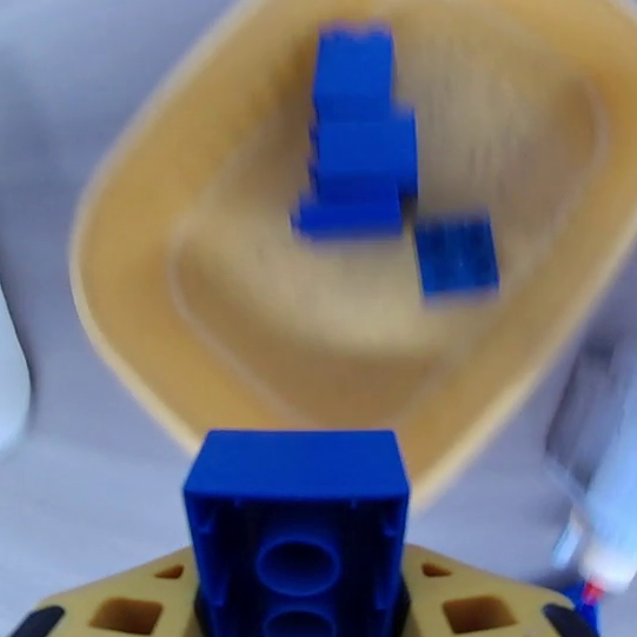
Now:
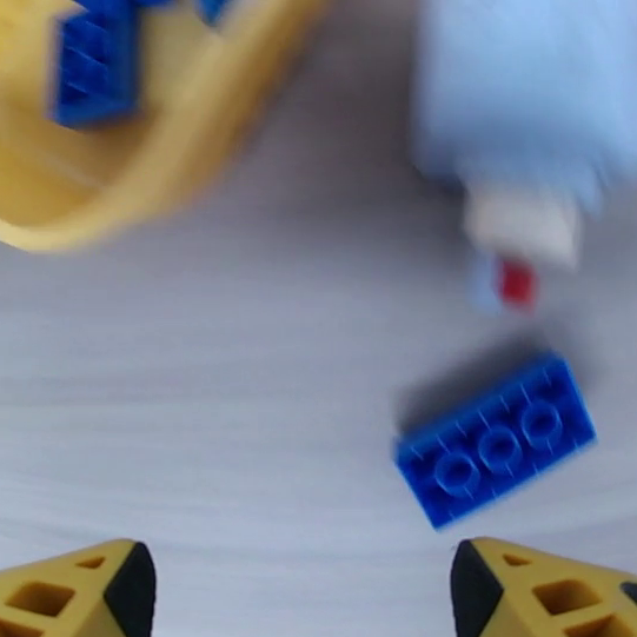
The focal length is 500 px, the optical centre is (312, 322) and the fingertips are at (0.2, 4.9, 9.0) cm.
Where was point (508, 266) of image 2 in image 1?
[591, 585]
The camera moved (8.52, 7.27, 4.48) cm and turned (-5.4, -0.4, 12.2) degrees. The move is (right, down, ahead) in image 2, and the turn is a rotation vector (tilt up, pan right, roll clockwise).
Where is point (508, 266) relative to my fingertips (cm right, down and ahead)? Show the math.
In image 1: (591, 585)
Lens distortion: too large to triangulate
Depth by eye ≈ 10.2 cm
Right of the camera ≈ 4.3 cm
Down from the camera ≈ -1.2 cm
From the fingertips = (right, down, depth) - fingertips = (4.3, -1.2, 10.2) - (0.2, 4.9, 9.0) = (4.1, -6.1, 1.2) cm
If I closed now, would that point be between the fingertips? no
